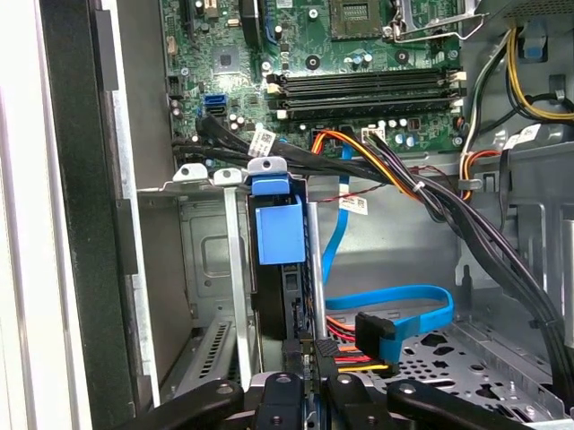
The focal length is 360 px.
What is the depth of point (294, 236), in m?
0.163
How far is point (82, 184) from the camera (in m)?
0.141
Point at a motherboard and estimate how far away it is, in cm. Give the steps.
Pixel: (296, 69)
Edge pixels: (168, 76), (459, 76)
Size in the image = 459 - 168 = 291 px
Physical size: about 23.7 cm
Distance from the camera = focal length * physical size / size in the image = 360 * 23.7 / 291 = 29.3 cm
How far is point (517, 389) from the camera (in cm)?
20.5
